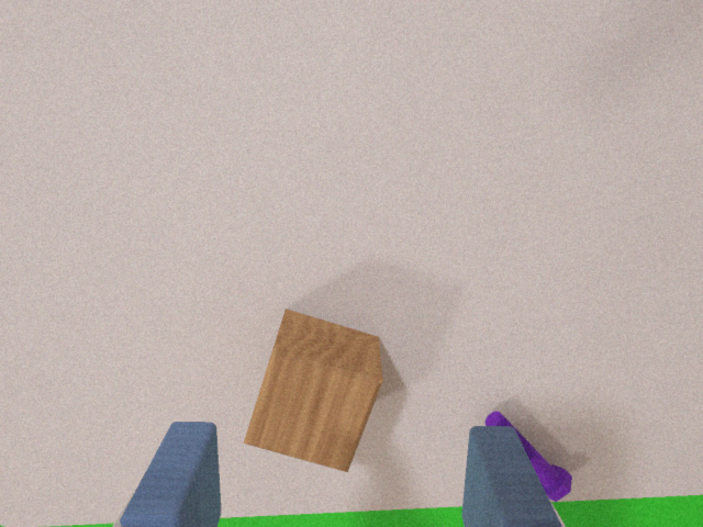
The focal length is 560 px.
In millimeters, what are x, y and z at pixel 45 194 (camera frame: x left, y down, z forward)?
(109, -24, 201)

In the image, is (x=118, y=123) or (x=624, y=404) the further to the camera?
(x=624, y=404)

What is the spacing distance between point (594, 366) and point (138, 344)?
0.582ft

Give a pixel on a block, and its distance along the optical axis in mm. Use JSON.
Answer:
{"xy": [316, 391], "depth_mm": 182}

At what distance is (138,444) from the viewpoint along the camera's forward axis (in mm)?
232

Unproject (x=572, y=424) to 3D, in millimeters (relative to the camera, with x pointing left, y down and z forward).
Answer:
(-89, 65, 228)

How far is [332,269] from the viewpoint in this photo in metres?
0.21

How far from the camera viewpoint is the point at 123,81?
0.19 meters

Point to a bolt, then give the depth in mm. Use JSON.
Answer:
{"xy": [546, 472], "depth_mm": 223}

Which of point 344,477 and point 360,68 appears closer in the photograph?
point 360,68

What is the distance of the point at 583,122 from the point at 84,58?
170 mm

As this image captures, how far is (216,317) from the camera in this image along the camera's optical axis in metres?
0.21

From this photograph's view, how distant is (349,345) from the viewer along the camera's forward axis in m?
0.20

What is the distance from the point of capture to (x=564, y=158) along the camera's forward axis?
19.7 cm

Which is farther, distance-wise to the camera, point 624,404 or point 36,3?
point 624,404

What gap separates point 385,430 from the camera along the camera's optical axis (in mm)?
229

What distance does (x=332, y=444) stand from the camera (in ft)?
0.62

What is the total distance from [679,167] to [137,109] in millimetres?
189

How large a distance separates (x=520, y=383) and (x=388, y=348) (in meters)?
0.05
